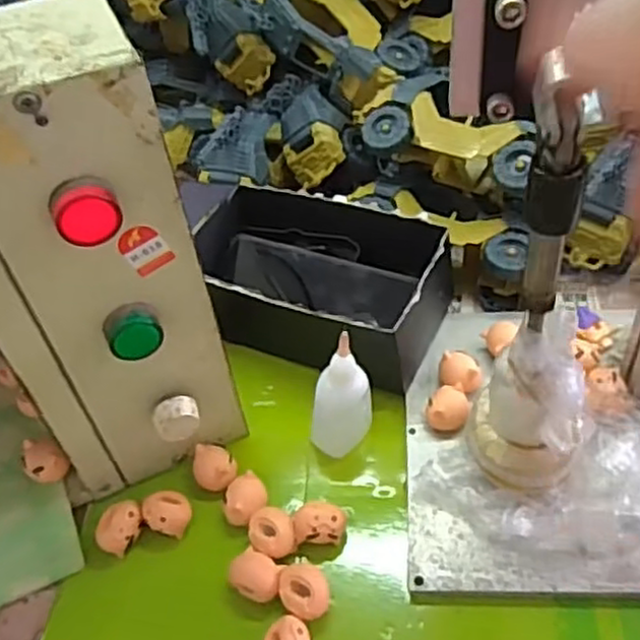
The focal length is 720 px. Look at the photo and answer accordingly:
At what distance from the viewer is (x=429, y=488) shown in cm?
44.1

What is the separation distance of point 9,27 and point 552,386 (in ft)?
0.995

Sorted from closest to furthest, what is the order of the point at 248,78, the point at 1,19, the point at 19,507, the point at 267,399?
the point at 1,19 < the point at 19,507 < the point at 267,399 < the point at 248,78

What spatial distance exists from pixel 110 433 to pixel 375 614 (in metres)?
0.184

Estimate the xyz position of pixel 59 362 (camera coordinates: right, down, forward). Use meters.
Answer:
(-0.135, 0.021, 0.384)

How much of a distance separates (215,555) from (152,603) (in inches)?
1.69

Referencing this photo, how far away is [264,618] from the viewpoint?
421 mm

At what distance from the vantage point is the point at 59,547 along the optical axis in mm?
458

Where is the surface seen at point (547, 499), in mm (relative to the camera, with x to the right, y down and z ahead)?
(135, 106, 433)

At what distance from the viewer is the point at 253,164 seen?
589 millimetres

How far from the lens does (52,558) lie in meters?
0.455

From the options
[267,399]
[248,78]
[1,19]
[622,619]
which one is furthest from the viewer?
[248,78]

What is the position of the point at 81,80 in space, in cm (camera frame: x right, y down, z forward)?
(-9.5, -9.5, 28.6)

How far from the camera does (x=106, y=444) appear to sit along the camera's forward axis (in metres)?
0.445

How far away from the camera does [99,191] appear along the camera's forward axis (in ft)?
1.038

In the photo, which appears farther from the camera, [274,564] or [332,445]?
[332,445]

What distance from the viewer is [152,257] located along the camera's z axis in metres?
0.363

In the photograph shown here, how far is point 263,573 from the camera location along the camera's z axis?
419 millimetres

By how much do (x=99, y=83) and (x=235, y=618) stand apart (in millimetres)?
298

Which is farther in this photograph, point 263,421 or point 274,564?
point 263,421

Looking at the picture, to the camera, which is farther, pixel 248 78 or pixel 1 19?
pixel 248 78

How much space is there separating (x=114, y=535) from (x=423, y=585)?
0.182 m

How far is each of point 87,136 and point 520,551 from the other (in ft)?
1.062
